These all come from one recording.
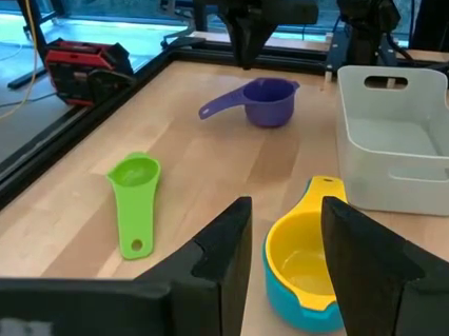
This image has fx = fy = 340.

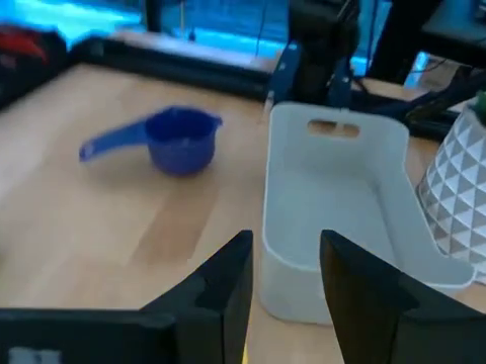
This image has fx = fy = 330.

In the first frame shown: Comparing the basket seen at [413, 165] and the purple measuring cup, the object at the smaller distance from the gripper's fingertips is the basket.
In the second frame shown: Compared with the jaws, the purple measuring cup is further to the left in the image.
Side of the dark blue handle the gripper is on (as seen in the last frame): right
